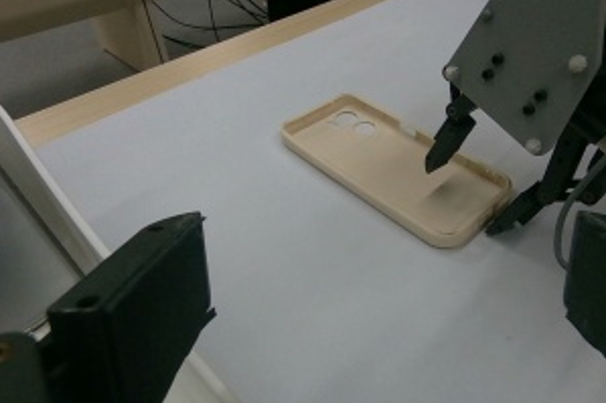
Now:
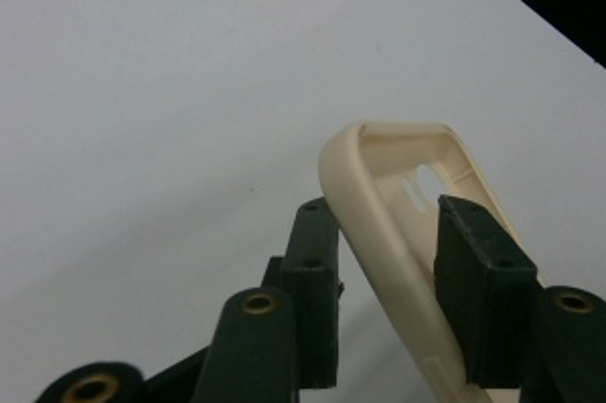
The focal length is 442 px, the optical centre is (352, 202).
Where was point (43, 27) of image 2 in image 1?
[245, 79]
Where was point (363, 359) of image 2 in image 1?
[489, 191]
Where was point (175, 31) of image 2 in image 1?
[316, 67]
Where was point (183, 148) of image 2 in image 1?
[341, 114]
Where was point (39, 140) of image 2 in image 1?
[262, 123]
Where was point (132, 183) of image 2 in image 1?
[319, 132]
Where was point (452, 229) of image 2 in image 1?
on the gripper
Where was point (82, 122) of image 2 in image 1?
[281, 113]
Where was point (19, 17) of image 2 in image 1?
[231, 77]
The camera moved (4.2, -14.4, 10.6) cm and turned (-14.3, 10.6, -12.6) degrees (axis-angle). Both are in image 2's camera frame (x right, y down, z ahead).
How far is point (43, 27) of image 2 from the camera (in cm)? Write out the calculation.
Same point in image 1: (245, 79)
Lens distortion: small
With the camera's turn undone = (245, 79) rotated by (14.3, -10.6, 12.6) degrees = (184, -100)
Disparity in x = 184 - 43 = 141 px
Pixels from centre = 184 - 352 = -168 px
Depth = (focal length * move right - pixels from centre * move ahead) / disparity = (442 * 4.2 - (-168) * 10.6) / 141 = (1856.4 - (-1780.8)) / 141 = 3637.2 / 141 = 25.8 cm
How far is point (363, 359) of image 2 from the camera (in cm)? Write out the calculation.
Same point in image 1: (489, 191)
Lens distortion: small
With the camera's turn undone = (489, 191) rotated by (14.3, -10.6, 12.6) degrees = (417, 102)
Disparity in y = 102 - 359 = -257 px
Pixels from centre = 102 - 202 = -100 px
Depth = (focal length * move down - pixels from centre * move ahead) / disparity = (442 * (-14.4) - (-100) * 10.6) / (-257) = (-6364.8 - (-1060)) / (-257) = -5304.8 / (-257) = 20.6 cm
